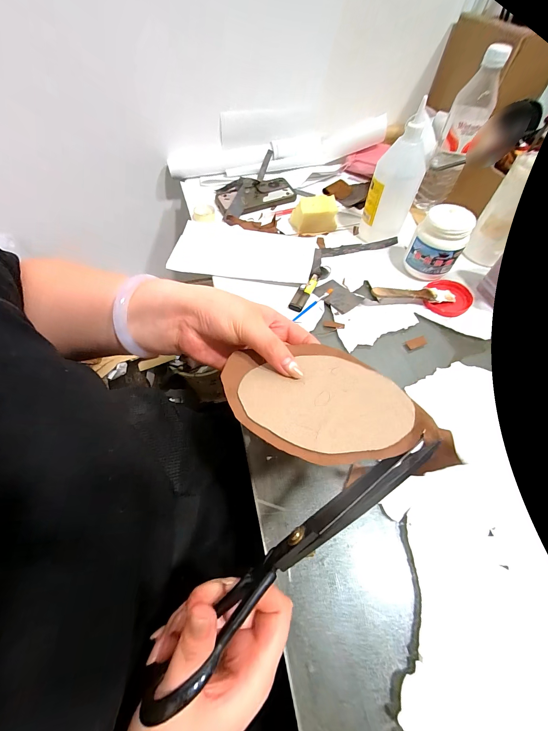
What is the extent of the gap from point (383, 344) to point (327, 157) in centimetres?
50.5

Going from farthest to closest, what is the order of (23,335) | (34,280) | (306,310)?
(306,310) > (34,280) > (23,335)

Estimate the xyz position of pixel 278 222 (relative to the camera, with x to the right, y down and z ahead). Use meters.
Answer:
(0.009, -0.284, 0.561)

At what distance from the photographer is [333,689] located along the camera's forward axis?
0.756ft

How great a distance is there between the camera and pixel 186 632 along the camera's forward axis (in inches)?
6.25

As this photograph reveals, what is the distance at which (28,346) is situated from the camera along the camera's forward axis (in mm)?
208

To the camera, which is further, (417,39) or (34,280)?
(417,39)

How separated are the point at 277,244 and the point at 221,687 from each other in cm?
56.5

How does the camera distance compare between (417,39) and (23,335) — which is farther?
(417,39)

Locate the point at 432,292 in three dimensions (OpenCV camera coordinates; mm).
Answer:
(247, -113, 437)

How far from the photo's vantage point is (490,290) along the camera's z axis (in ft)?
1.480

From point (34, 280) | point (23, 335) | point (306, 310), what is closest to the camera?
point (23, 335)

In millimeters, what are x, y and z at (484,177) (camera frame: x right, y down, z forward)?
(427, -381, 571)

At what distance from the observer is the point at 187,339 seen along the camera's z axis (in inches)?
10.12

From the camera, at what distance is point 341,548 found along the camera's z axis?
281 mm

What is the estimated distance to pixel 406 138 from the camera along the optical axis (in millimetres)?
411

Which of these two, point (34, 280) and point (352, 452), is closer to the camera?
point (352, 452)

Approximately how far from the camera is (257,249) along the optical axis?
21.88 inches

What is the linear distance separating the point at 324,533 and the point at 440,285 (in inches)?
16.99

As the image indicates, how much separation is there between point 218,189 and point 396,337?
490 mm

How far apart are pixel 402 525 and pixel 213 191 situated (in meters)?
0.688

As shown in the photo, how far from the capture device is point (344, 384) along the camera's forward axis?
0.224 metres

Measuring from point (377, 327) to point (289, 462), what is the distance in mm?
241
